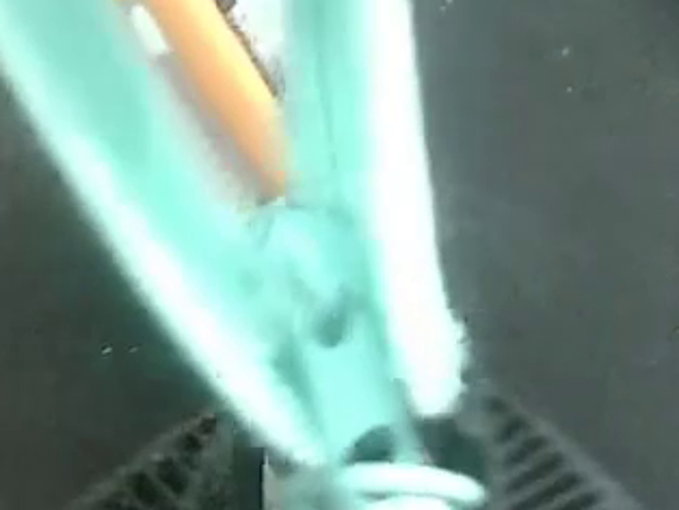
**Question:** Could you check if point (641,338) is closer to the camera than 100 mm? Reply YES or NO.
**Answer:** NO.

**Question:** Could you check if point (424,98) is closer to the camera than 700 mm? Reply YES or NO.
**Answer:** YES.

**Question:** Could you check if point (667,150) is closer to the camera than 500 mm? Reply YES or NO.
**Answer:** YES.

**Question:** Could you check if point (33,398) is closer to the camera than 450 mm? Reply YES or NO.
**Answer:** YES.

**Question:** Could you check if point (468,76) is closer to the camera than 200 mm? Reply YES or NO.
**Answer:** NO.

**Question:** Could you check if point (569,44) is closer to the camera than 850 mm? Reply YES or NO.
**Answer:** YES.

